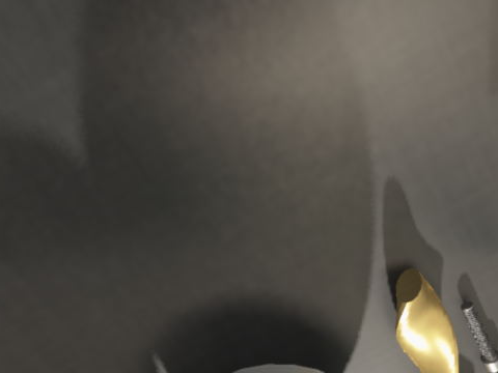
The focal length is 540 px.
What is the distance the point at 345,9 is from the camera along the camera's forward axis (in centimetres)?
10.1

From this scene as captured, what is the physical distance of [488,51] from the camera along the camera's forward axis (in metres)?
0.105

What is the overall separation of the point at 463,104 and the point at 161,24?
2.42 inches

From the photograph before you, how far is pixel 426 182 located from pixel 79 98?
2.86 inches

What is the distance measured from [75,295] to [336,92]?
0.235 ft

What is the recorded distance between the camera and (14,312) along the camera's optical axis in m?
0.122

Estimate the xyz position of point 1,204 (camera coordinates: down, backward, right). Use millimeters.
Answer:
(4, -113, -51)

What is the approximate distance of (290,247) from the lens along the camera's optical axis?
4.64 inches

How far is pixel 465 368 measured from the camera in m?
0.130

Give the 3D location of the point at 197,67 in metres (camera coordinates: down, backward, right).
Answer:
(-0.023, -0.105, -0.010)

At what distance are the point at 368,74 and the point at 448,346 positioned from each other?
6.1 centimetres

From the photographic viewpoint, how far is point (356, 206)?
11.5 centimetres

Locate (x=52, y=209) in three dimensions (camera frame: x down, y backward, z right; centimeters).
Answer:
(0.5, -11.4, -4.1)

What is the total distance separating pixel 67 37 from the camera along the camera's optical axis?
0.102 m

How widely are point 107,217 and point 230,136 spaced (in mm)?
31

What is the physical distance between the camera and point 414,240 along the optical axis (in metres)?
0.118

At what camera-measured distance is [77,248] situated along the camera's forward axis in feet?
0.384
